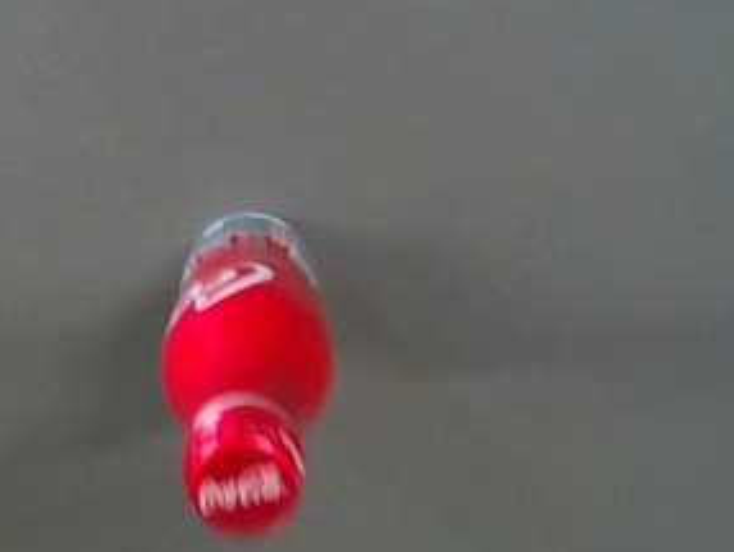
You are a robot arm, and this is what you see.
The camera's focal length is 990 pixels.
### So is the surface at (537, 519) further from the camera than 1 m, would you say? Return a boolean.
false

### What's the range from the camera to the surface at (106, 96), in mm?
Somewhere near 365 mm.

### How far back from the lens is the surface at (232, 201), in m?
About 0.382 m.

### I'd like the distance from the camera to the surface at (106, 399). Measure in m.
It's roughly 0.395 m from the lens.

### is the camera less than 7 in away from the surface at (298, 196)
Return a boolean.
false

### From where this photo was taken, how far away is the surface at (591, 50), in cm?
Depth: 38.8 cm.

